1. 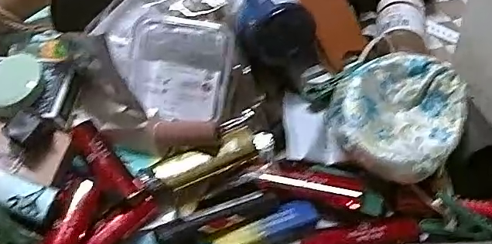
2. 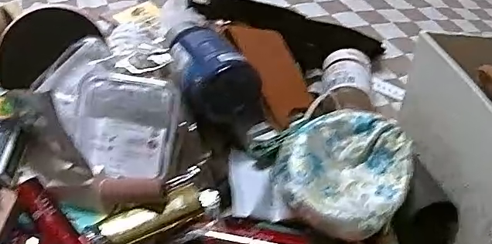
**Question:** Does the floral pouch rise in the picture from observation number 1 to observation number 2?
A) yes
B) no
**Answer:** B

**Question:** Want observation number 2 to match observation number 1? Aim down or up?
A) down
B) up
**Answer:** A

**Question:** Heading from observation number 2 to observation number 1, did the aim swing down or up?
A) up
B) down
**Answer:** B

